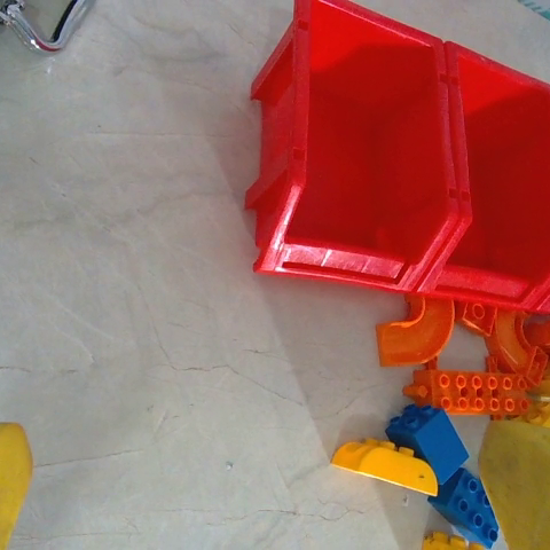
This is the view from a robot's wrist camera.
Best lateral move for the gripper to clear the orange arch: left.
As the camera sees it, getting the containers at 371,149 to the orange arch at 417,334 takes a move of 2.6 centimeters right, 14.7 centimeters down and 3.1 centimeters back.
To be horizontally centred in the photo, the yellow curved brick at 383,464 would need to move left.
Considering only the image's vertical axis, the way the containers at 371,149 lies from the yellow curved brick at 383,464 is up.
